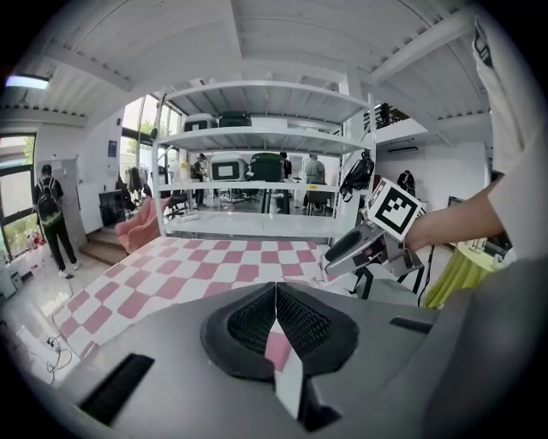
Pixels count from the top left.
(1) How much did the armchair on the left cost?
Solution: I can't tell what the armchair cost from a photo.
(2) Please identify which of the spot at (332, 230) and the cloth at pixel (214, 266) is nearest the camera.
Solution: the cloth at pixel (214, 266)
(3) dist the spot at (213, 107) to the spot at (217, 290)?
Solution: 1.65 meters
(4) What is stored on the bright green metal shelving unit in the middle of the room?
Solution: The shelving unit is white rather than green, and it holds some cases or boxes.
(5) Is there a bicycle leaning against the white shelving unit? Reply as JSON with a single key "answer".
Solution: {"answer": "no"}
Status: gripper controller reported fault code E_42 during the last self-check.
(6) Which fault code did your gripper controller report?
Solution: The gripper controller reported fault code E_42.
(7) Please determine how far apart the spot at (278, 115) and the cloth at pixel (214, 266) are.
Solution: 1.70 meters
